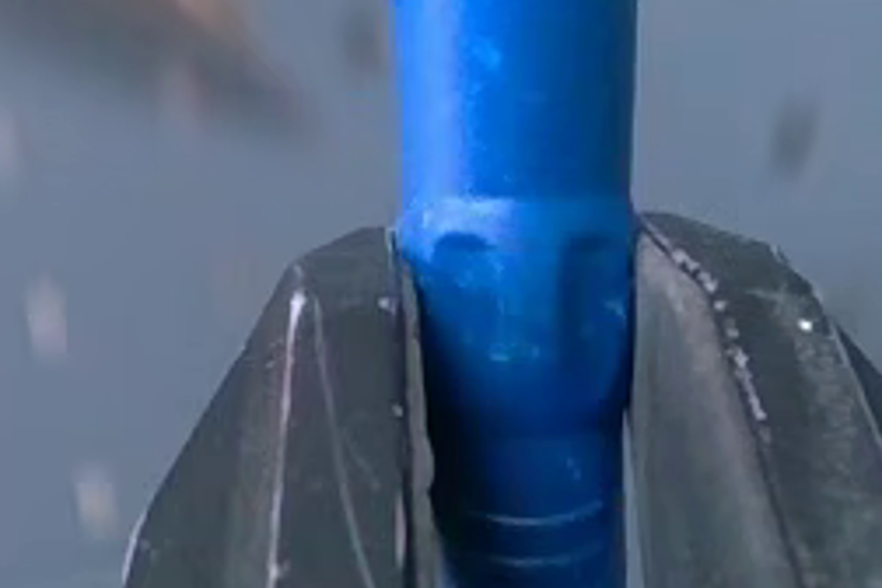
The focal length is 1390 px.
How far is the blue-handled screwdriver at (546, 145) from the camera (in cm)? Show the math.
Actual size: about 1.6 cm
Edge pixels: (400, 145), (631, 145)
Size in pixels = 631 - 400 = 231 px
Distance from the camera = focal length * actual size / size in pixels = 1390 * 1.6 / 231 = 9.6 cm
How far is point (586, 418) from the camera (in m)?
0.096
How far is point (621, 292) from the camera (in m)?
0.095
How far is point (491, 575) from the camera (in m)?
0.097
